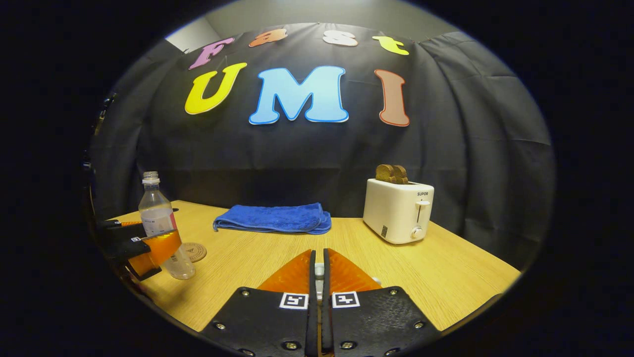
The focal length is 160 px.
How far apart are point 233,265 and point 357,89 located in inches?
28.16

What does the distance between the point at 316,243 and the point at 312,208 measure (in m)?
0.189

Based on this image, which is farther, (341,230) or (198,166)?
(198,166)

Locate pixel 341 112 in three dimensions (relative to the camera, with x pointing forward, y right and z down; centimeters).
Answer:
(50.1, 8.3, -28.0)

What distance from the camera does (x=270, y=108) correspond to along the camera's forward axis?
48.9 centimetres

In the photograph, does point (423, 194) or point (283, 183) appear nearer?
point (423, 194)

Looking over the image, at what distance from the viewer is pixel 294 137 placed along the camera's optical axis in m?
0.509

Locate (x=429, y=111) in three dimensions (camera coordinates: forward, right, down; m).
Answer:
(0.499, 0.494, -0.354)

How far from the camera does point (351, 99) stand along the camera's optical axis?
19.61 inches

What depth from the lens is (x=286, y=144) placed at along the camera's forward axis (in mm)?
511

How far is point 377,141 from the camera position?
52.2cm

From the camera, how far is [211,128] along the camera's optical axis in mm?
484

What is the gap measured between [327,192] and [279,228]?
220 mm

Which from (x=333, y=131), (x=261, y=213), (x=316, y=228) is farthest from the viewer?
(x=333, y=131)

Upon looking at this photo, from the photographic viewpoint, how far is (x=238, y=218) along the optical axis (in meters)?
0.410

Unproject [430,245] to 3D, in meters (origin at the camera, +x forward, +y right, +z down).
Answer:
(0.294, 0.286, 0.179)

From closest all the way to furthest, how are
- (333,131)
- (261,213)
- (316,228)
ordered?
(316,228)
(261,213)
(333,131)

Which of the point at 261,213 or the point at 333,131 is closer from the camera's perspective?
the point at 261,213

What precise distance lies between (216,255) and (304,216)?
0.899ft

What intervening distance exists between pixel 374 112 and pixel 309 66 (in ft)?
1.135

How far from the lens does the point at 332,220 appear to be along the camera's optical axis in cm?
52.5

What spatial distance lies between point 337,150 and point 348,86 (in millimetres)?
301

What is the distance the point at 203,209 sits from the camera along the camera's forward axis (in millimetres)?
515
